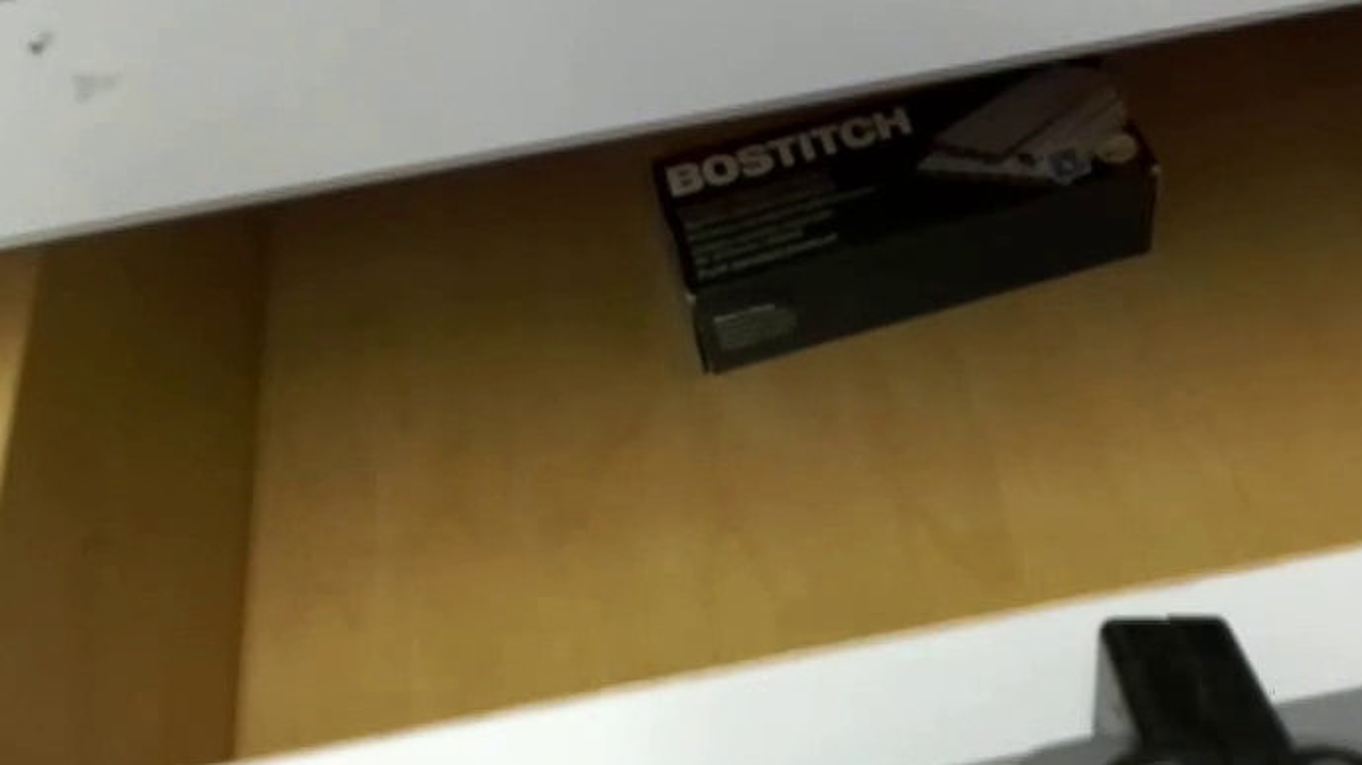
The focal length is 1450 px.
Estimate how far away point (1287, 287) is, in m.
0.336
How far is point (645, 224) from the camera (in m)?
0.364
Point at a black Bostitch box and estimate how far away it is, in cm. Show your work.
Position in the image: (906, 214)
Edges: (677, 267), (1143, 135)
Size in pixels = sqrt((1143 - 677)**2 + (267 - 135)**2) = 484 px
Physical size ~ 11.1 cm
Depth = focal length * physical size / size in pixels = 1450 * 11.1 / 484 = 33.3 cm
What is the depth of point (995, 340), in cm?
33.5
